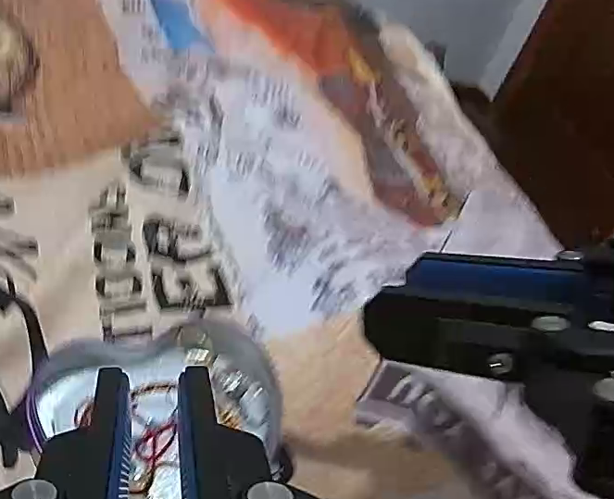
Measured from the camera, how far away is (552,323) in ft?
0.361

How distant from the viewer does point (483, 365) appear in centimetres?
11.3

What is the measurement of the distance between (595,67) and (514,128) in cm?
43.9

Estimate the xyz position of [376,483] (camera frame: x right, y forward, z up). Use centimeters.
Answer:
(3.2, 21.6, -9.3)

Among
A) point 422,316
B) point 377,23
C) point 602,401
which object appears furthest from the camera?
point 377,23

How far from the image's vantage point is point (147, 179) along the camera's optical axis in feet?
1.012

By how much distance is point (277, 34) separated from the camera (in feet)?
1.970

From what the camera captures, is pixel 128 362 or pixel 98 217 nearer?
pixel 128 362

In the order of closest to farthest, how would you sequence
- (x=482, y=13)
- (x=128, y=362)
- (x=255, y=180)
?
(x=128, y=362) < (x=255, y=180) < (x=482, y=13)

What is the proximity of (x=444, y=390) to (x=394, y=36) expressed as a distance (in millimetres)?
532

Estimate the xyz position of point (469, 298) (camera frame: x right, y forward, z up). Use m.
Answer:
(0.037, 0.125, -0.011)

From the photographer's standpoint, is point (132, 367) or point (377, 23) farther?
point (377, 23)

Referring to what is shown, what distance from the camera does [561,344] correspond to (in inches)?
3.91

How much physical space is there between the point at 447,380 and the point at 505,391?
0.153 ft

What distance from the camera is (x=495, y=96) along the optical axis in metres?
2.183

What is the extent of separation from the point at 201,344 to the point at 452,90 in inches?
85.38

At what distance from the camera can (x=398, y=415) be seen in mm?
242

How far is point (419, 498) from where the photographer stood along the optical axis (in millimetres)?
213

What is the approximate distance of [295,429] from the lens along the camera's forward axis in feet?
0.824

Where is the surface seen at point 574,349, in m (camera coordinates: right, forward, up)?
(0.051, 0.097, -0.018)

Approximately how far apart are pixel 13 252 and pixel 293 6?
1.560 ft

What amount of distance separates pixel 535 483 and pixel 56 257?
0.259 m

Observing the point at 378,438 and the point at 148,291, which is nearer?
the point at 378,438
